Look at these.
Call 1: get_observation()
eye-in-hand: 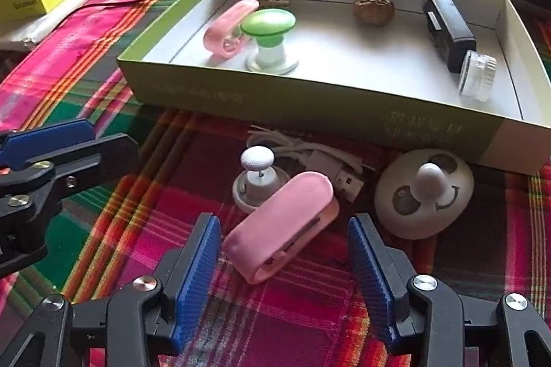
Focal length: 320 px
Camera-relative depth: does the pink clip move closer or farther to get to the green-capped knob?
Farther.
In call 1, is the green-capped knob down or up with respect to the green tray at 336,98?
Up.
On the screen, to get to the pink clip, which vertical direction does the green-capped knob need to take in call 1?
Down.
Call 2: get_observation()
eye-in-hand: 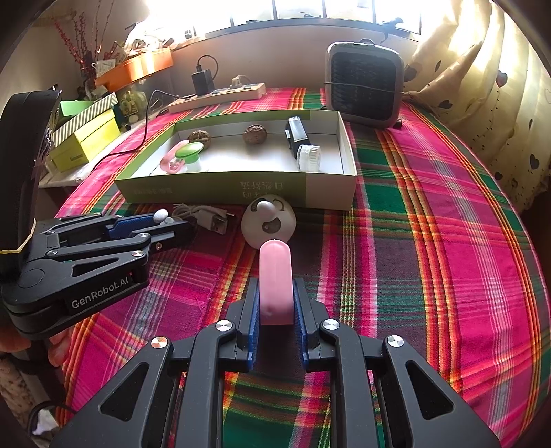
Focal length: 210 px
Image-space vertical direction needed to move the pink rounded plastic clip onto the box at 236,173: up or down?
Up.
